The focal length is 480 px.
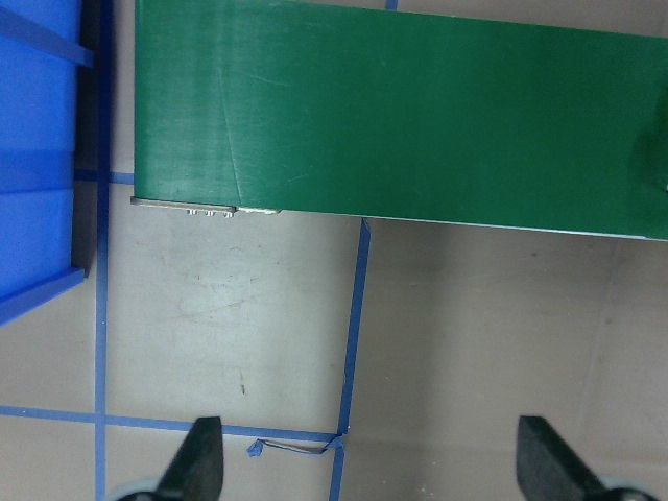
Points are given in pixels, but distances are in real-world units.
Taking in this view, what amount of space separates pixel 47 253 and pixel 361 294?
27.3 centimetres

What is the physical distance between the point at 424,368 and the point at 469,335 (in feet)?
0.18

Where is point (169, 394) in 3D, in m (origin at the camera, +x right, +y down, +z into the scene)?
(-0.164, 0.139, 0.476)

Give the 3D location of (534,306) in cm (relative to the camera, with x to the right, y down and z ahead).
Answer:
(19.1, 5.2, 46.6)

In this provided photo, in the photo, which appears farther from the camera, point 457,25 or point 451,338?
point 451,338

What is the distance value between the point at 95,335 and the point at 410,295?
30.4 centimetres

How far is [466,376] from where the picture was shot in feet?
1.57

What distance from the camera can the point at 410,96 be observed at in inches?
14.13

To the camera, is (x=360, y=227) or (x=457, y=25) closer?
(x=457, y=25)

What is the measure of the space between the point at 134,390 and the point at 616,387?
0.48 metres

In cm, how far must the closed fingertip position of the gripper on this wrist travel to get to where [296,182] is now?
23.8

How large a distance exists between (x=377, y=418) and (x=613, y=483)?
10.31 inches

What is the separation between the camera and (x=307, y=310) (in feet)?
1.52

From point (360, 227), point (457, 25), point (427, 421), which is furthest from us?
point (427, 421)

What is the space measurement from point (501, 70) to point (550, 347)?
0.27m

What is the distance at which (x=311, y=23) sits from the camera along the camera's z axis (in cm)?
34.7

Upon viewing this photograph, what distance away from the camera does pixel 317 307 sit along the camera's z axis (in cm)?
46.2

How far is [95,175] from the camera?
43.3 cm

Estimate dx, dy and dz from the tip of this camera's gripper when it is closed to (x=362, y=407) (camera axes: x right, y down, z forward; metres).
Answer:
(0.013, 0.097, 0.323)

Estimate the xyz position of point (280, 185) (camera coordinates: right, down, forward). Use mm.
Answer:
(-43, -51, 367)

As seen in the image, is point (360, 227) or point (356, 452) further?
point (356, 452)

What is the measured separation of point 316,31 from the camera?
34.8cm

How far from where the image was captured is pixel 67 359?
46.7 centimetres

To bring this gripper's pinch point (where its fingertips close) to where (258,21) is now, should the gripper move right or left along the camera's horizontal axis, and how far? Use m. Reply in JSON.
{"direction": "left", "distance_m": 0.068}

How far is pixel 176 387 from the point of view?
0.47 meters

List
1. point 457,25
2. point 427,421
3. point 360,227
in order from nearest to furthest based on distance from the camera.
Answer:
1. point 457,25
2. point 360,227
3. point 427,421

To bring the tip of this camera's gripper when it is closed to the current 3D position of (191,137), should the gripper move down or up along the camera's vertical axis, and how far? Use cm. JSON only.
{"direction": "up", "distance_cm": 14.3}
